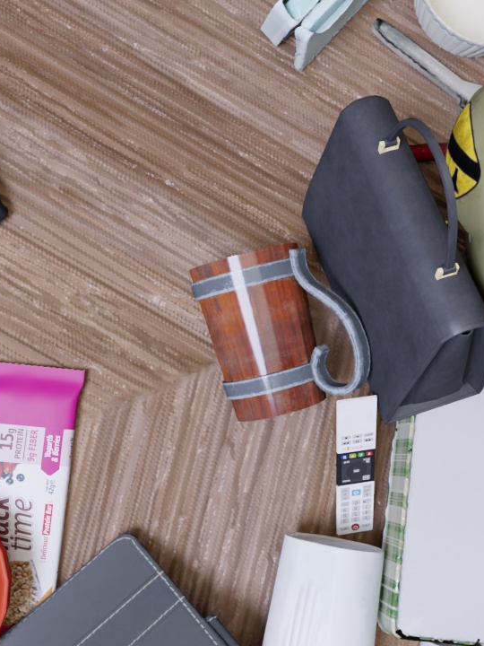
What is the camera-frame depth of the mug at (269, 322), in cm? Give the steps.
Edge pixels: (261, 248), (312, 405)
Actual size parallel to the image plane ≈ 11.5 cm
Size in the image = √((312 − 261)² + (405 − 248)²) = 165 px
Focal length ≈ 820 px
Distance = focal length × actual size / size in the image = 820 × 11.5 / 165 = 57.2 cm
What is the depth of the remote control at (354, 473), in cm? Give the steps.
Edge pixels: (356, 397), (356, 532)
Actual size parallel to the image plane ≈ 9.7 cm
Size in the image = 532 − 397 = 135 px
Distance = focal length × actual size / size in the image = 820 × 9.7 / 135 = 58.9 cm
